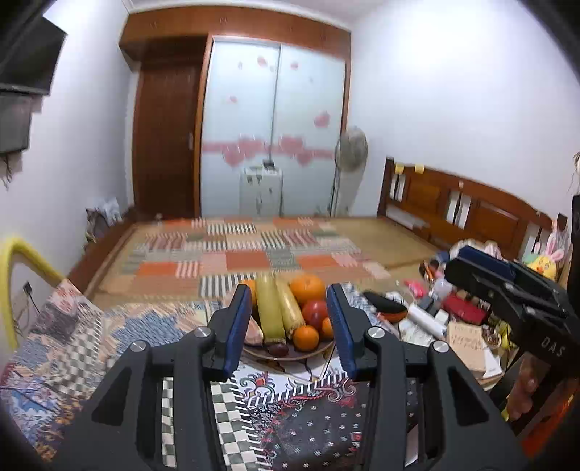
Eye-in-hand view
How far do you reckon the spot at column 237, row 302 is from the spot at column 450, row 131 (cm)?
159.5 cm
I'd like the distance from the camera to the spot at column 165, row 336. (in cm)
29.8 cm
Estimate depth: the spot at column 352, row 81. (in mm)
1980 mm
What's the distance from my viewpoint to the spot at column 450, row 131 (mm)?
1059 mm
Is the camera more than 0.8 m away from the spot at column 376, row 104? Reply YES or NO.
YES
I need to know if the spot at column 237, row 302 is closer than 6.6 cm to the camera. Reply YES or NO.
NO
